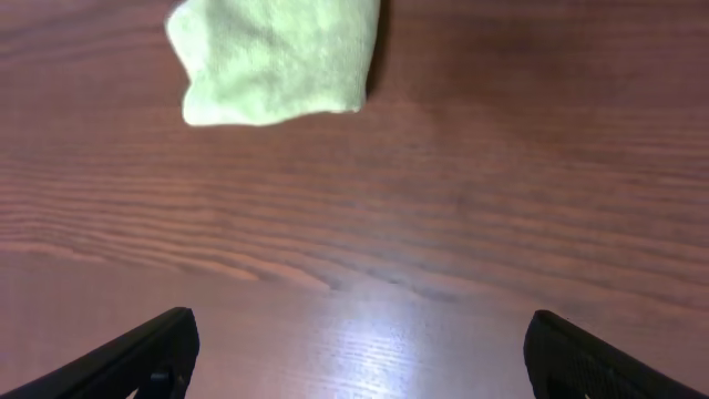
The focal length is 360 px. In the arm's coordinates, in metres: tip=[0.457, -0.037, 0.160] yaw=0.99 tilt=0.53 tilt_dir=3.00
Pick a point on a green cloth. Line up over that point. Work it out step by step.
Green cloth: pixel (278, 60)
Going straight down, the gripper lands at: (412, 251)
Gap right in the image ≈ -0.094 m
Gap up in the image ≈ 0.137 m
Image right, in the arm's axes = (cos(yaw), sin(yaw)) = (cos(0.99), sin(0.99)) = (0.549, 0.836)
Image up, in the arm's axes = (-sin(yaw), cos(yaw)) = (-0.836, 0.549)
Move = gap right * image right + gap up * image up = -0.094 * (0.549, 0.836) + 0.137 * (-0.836, 0.549) = (-0.166, -0.003) m
Goal = tip + move = (0.457, -0.037) + (-0.166, -0.003) = (0.291, -0.040) m
Distance to move = sqrt((-0.166)^2 + (-0.003)^2) = 0.166 m
Already lined up (within 0.02 m)? 0.166 >= 0.02, so no
